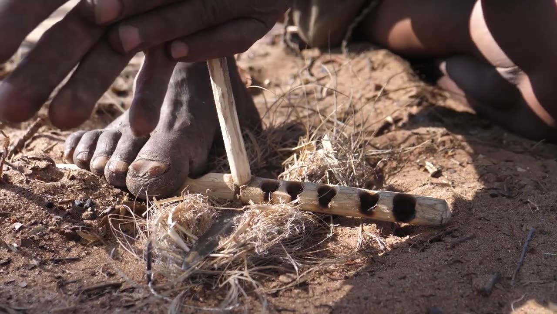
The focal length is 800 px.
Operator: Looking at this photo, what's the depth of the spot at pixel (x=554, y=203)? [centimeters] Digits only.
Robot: 55
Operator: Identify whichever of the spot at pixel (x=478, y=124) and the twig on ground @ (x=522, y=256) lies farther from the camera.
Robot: spot at pixel (x=478, y=124)
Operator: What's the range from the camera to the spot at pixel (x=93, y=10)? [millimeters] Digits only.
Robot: 417
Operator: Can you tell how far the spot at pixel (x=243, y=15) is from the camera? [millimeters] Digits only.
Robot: 487
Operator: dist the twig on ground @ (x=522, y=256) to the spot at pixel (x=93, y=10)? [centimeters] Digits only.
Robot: 29
